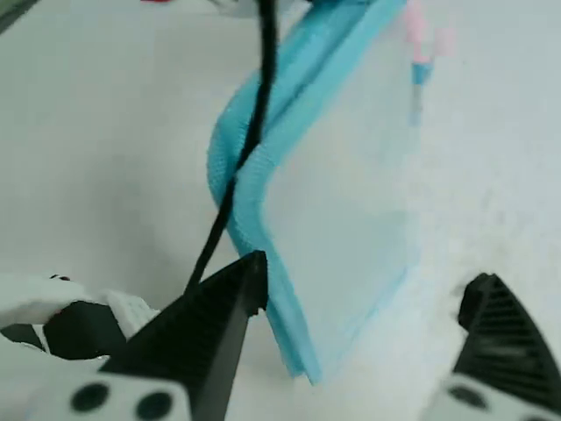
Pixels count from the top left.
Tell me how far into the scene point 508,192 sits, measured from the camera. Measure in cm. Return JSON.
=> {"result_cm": 30.7}
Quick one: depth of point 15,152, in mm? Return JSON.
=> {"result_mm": 435}
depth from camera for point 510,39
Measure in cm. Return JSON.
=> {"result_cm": 36.5}
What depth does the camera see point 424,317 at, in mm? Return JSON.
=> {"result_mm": 284}
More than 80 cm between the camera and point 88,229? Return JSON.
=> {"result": false}
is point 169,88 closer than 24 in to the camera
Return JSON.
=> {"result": true}
